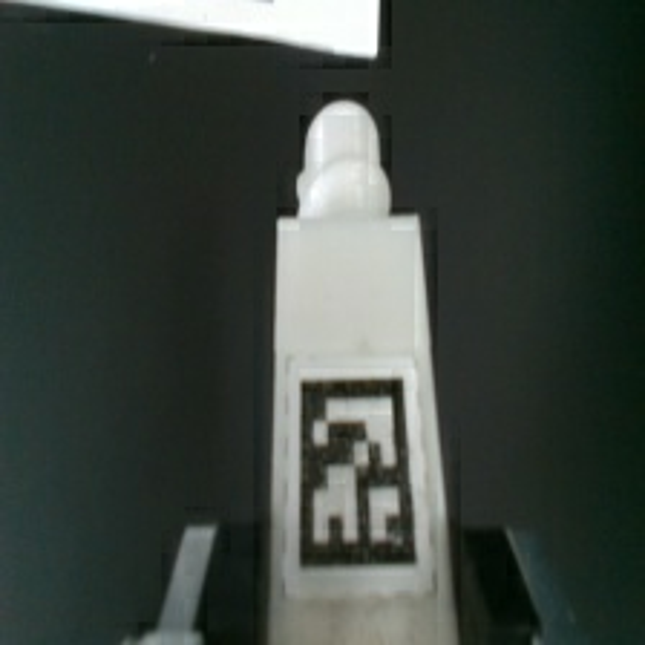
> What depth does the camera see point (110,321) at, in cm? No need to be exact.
Approximately 20cm.
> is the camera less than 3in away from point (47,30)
No.
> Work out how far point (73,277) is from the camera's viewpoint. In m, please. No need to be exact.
Approximately 0.20m.
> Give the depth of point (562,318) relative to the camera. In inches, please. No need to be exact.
Approximately 8in.
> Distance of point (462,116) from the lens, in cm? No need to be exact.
Approximately 21cm.
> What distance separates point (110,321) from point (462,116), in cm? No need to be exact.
Approximately 17cm.
